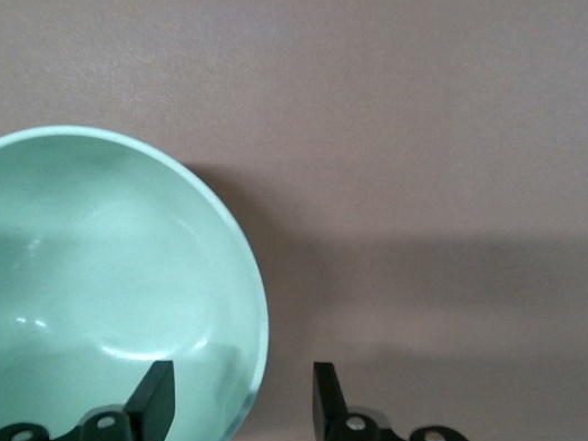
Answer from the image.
Tell me the distance from the camera to the green bowl at pixel (72,281). Report lengths in inches. Answer: About 7.2 inches.
Can you tell me whether pixel (414,399) or pixel (156,372) is closer to the camera? Answer: Pixel (156,372).
From where this photo was taken, how far away is pixel (17,285)? Report lengths in inches. Answer: Roughly 6.7 inches from the viewpoint.
